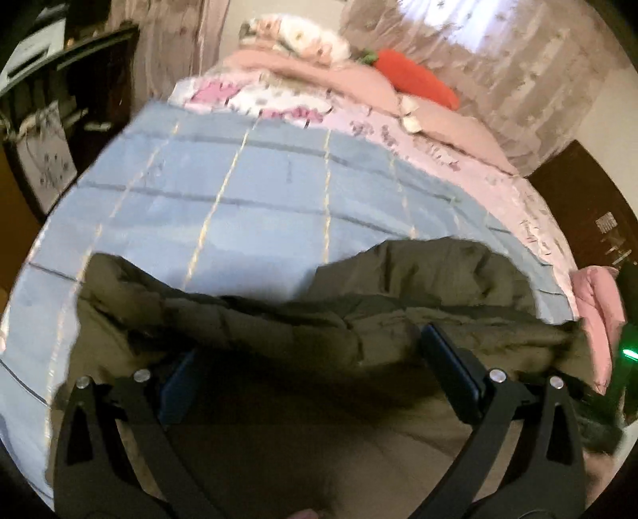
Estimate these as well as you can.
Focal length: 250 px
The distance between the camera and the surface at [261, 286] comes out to 0.261 metres.
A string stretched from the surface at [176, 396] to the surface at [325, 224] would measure 0.298 metres.
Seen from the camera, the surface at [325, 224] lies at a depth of 0.341 metres.
